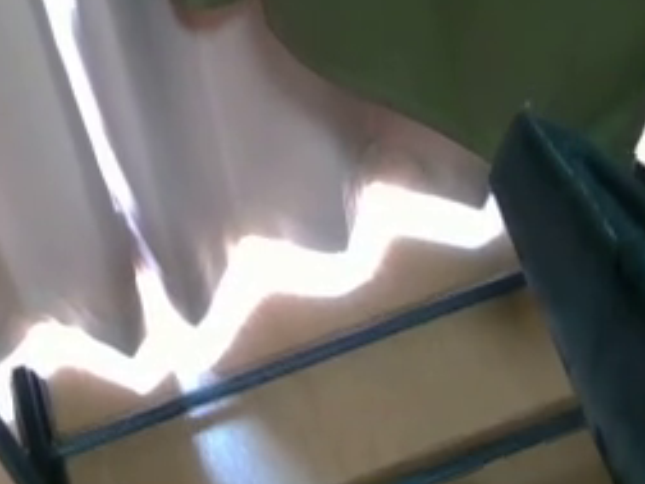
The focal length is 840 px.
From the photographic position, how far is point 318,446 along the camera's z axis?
2.833 feet

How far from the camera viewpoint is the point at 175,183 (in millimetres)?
758

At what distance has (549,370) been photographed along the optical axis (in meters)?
0.918

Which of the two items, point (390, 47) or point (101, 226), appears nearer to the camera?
point (390, 47)

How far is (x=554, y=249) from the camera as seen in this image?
0.138m

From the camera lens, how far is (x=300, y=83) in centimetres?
78.7

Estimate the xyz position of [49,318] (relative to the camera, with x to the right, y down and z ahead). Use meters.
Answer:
(-0.299, 0.086, 0.888)

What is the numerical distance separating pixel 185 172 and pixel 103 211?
0.086 metres

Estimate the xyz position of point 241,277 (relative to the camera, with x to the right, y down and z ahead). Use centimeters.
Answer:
(-9.5, 4.0, 96.4)

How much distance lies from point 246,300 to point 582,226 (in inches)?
33.03

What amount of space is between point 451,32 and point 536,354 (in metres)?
0.501

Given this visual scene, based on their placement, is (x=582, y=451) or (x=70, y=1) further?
(x=582, y=451)

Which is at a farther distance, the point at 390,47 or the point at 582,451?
the point at 582,451

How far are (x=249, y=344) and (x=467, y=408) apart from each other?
0.227 metres

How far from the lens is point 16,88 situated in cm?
60.4

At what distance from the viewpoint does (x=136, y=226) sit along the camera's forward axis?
0.777 m

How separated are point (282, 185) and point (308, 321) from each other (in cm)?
15.6

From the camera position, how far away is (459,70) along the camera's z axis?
20.55 inches

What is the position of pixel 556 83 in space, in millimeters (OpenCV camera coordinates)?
(122, -87, 482)

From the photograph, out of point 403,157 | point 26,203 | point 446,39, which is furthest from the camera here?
point 403,157

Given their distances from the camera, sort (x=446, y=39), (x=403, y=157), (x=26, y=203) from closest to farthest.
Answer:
(x=446, y=39)
(x=26, y=203)
(x=403, y=157)

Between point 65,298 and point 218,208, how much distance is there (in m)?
0.187

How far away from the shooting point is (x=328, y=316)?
94.9cm
